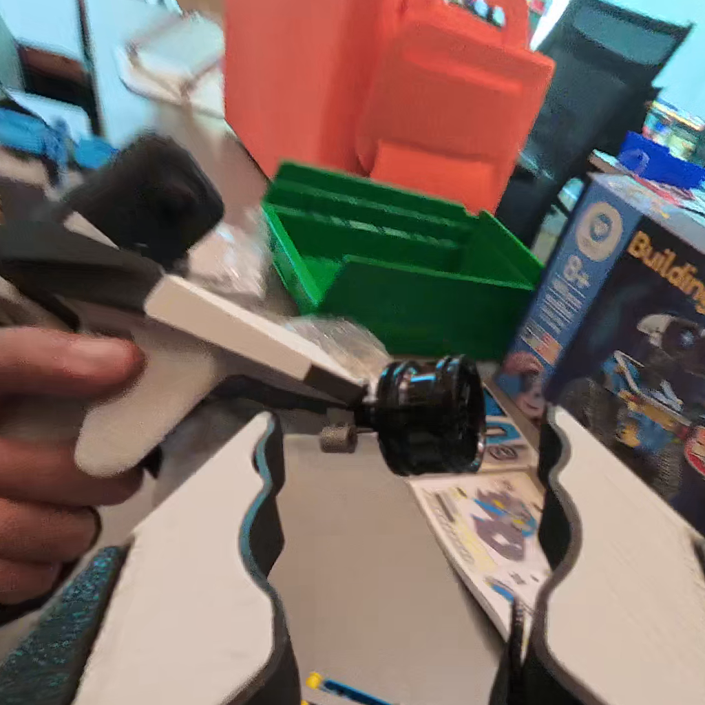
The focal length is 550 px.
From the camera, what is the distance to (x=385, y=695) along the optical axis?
0.916 feet

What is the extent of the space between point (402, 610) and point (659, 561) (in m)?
0.289

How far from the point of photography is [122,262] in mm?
172

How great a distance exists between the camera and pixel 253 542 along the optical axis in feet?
0.303

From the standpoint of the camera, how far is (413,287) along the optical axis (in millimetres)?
538

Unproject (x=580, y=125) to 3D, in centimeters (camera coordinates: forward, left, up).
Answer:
(120.7, -47.3, 43.9)

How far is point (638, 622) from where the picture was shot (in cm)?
6.6

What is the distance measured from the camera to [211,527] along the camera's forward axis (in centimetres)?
9.2

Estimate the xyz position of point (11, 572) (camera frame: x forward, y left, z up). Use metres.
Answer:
(0.175, 0.106, -0.071)

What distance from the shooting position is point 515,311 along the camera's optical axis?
604mm

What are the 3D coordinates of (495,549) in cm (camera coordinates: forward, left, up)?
(39.2, -10.9, -15.2)

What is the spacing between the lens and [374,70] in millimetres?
669

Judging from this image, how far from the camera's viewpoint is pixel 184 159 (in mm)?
264
